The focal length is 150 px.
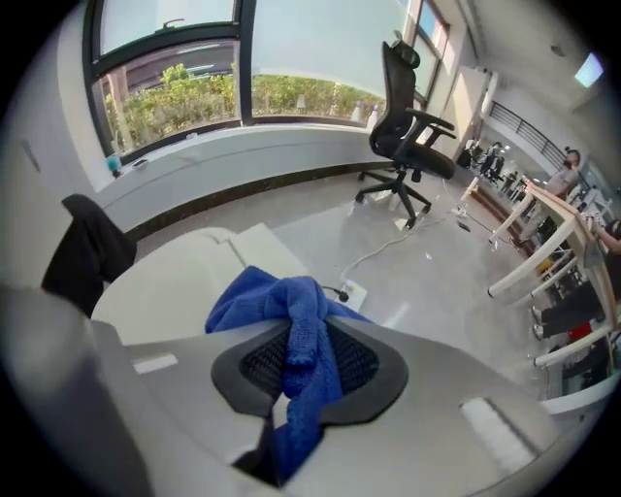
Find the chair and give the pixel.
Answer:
(410, 73)

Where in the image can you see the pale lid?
[171,276]

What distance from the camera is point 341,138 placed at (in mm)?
949

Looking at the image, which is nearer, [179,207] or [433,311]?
[433,311]

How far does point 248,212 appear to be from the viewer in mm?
786

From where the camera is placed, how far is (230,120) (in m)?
0.69

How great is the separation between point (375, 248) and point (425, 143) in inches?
36.99

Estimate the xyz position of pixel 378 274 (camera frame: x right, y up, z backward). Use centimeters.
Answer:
(29.3, -13.3, -61.7)

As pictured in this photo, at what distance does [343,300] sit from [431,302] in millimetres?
446

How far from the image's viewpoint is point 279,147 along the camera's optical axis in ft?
2.53

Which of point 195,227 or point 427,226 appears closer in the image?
point 195,227

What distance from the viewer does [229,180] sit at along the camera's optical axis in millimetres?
734

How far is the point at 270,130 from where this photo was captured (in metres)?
0.68

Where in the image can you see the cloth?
(297, 334)

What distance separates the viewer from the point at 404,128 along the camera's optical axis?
30.37 inches

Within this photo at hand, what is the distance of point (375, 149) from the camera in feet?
2.75

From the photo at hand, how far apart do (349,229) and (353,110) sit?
4.346 feet

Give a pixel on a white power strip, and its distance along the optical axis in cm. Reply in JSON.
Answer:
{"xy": [348, 290], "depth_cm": 51.4}

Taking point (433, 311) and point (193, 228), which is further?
point (193, 228)

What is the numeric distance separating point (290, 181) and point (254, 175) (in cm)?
26.8

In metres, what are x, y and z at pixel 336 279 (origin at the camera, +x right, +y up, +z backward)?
(0.093, -0.140, -0.583)
